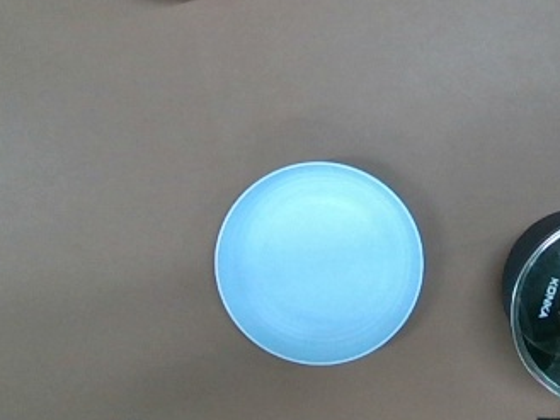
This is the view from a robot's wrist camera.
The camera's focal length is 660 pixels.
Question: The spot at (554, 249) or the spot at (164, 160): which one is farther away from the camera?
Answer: The spot at (164, 160).

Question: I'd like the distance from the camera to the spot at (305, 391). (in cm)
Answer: Around 68 centimetres.

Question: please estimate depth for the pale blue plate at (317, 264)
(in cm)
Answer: Around 66 centimetres.

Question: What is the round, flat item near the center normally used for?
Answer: Serving or holding food

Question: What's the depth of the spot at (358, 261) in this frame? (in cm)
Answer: Around 65 centimetres.

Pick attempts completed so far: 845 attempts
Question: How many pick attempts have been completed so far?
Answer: 845 attempts

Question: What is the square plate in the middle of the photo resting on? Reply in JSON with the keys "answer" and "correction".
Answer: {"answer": "a plain brownish-grey surface", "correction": "the plate is round, not square"}

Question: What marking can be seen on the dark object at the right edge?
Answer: The word KONKA in white

